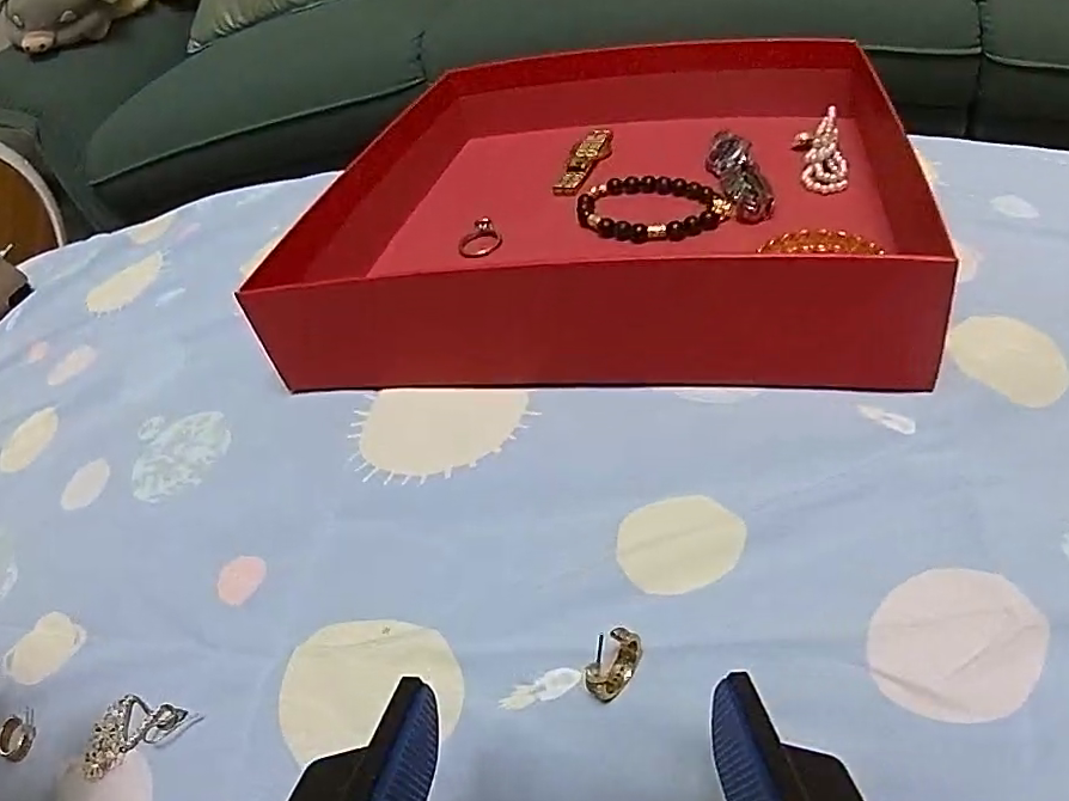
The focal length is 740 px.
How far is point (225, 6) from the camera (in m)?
1.08
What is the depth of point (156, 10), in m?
1.08
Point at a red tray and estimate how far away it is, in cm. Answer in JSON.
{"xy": [606, 334], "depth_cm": 22.2}
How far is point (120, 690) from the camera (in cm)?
19.8
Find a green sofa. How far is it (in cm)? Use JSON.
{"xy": [810, 11], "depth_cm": 68.0}
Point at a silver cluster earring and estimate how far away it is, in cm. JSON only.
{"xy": [130, 734], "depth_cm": 18.7}
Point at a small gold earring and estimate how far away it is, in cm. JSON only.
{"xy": [621, 665], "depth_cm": 17.4}
